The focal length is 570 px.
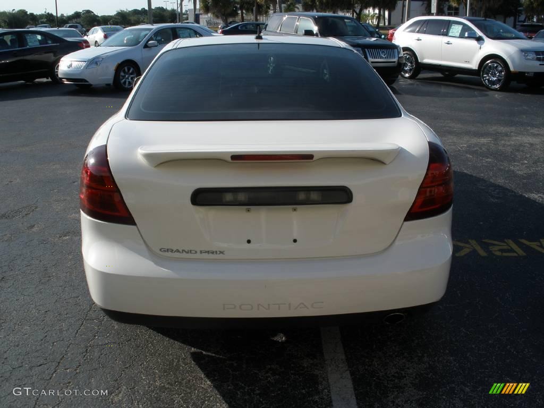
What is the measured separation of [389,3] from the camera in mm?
66438

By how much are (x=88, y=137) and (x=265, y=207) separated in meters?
7.02

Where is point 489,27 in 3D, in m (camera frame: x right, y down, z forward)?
(5.64, -4.58, 14.76)

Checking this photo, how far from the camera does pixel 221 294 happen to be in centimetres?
258

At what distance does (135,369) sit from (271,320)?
862 mm

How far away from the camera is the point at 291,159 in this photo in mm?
2537

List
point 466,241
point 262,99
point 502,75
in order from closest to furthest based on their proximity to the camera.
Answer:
1. point 262,99
2. point 466,241
3. point 502,75

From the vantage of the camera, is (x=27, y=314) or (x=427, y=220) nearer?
(x=427, y=220)

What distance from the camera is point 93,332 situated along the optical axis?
3.36 metres

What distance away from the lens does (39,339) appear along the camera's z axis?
3.30m

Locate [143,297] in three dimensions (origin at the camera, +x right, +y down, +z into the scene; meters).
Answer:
(-0.59, 0.43, 2.63)

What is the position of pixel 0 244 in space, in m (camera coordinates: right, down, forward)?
(-2.25, 0.34, 4.71)

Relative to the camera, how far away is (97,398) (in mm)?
2787

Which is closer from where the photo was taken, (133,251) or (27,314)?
(133,251)

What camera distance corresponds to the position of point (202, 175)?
255 cm

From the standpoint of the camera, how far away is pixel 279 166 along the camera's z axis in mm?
2578

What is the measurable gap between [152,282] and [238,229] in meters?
0.47

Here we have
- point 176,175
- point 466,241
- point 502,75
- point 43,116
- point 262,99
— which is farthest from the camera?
point 502,75

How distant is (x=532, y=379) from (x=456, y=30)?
45.5 feet

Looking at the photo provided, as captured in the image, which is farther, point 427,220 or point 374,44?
point 374,44

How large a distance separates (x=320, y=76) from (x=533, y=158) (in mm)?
5270

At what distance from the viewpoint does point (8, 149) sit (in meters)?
8.34

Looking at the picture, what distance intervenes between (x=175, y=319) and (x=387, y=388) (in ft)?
3.68
